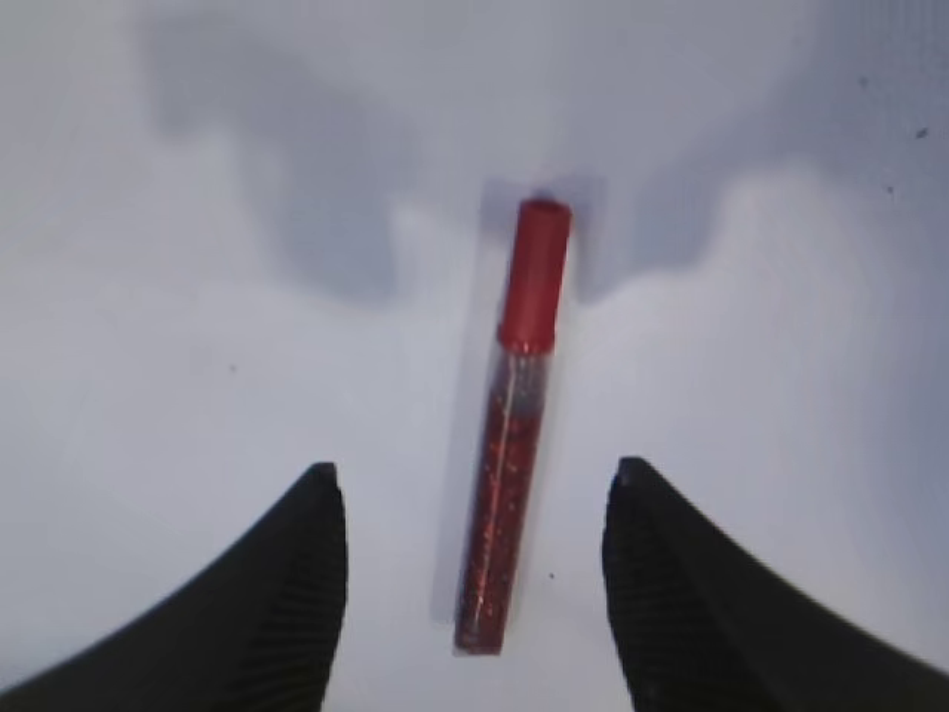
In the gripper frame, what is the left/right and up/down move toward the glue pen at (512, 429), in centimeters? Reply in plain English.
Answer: Aligning the claw with the glue pen at (512, 429) in the tool frame takes 1.1 cm right and 2.1 cm down.
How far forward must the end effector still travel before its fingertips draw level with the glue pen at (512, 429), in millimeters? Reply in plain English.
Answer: Depth-wise, along the approach, the glue pen at (512, 429) lies in front of the fingers by 49 mm.
